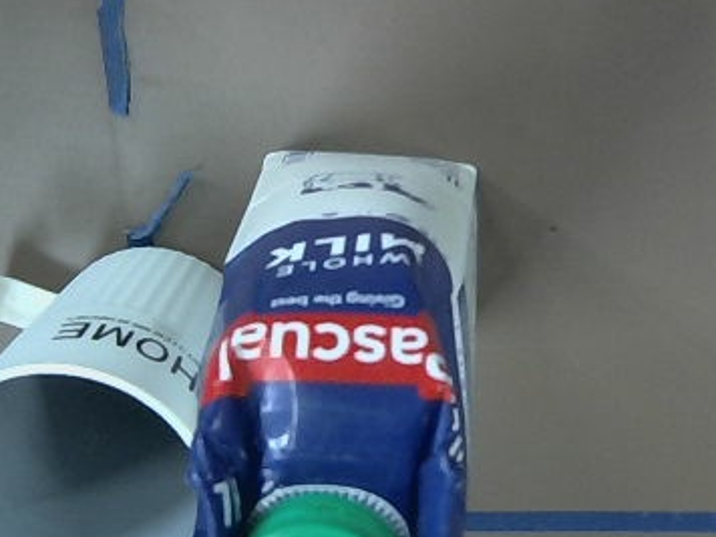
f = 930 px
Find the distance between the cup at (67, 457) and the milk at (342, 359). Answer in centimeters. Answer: 19.6 cm
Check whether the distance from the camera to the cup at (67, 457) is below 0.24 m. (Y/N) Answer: N
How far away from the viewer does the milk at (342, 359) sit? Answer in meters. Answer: 0.174 m
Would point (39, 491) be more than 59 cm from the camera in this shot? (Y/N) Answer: N
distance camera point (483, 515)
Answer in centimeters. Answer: 38.8 cm
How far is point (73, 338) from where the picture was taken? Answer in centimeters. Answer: 27.8 cm
